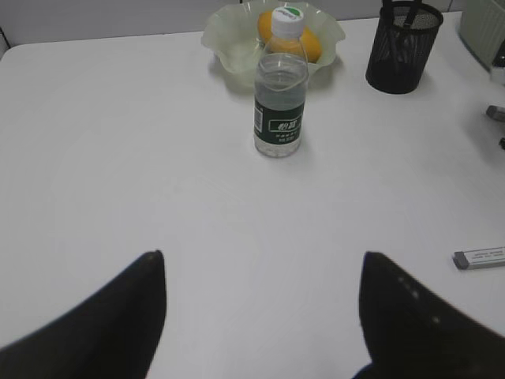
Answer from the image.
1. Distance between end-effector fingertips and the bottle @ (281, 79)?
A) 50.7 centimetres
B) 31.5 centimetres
B) 31.5 centimetres
